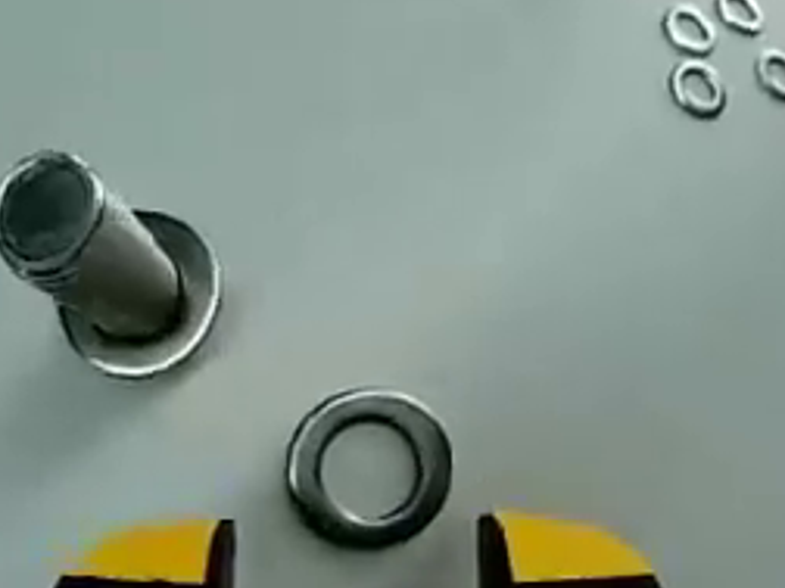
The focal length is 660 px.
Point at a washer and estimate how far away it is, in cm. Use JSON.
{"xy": [375, 406], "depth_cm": 14.4}
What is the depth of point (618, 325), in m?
0.153
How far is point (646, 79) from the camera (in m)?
0.177
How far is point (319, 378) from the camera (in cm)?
14.7
